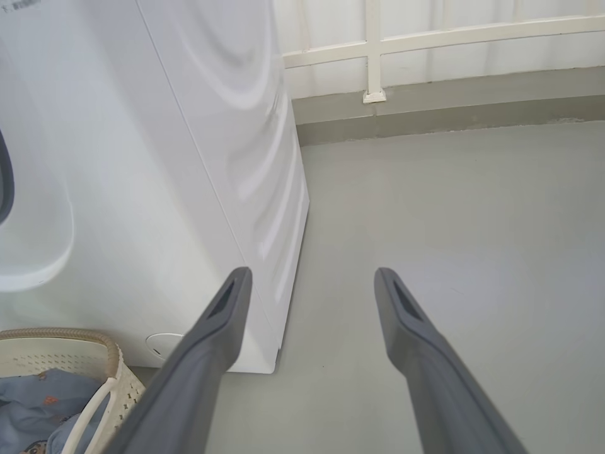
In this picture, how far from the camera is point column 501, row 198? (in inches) 25.9 inches
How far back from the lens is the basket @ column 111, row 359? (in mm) 349 millimeters
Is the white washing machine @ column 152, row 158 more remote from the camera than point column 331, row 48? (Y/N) N
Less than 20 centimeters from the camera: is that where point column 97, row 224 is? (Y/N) N
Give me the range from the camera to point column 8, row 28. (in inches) 6.4 inches
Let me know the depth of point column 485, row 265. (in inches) 21.0 inches
